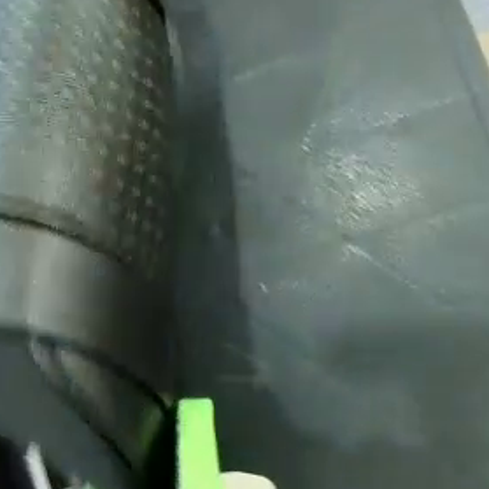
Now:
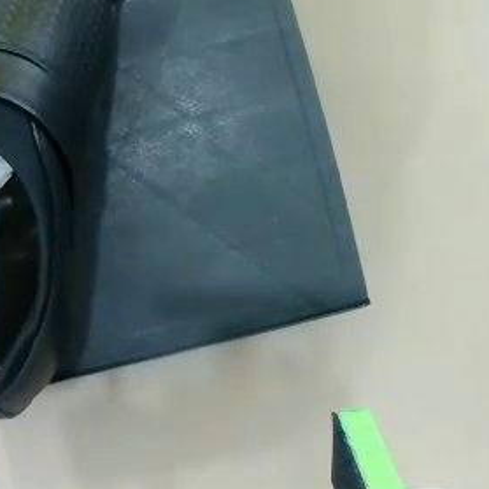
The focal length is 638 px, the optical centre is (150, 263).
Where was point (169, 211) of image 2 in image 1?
[327, 380]
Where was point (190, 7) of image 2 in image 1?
[337, 76]
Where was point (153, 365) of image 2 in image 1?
out of view
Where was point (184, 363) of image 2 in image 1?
out of view
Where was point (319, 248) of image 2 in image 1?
out of view
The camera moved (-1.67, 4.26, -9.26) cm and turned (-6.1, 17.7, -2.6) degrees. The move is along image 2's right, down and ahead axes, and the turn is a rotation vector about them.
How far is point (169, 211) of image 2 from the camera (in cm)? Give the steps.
In image 1: (327, 380)
Lens distortion: too large to triangulate
Depth by eye ≈ 30.6 cm
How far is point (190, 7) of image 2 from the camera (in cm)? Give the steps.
In image 1: (337, 76)
Lens distortion: too large to triangulate
Depth by eye ≈ 29.5 cm
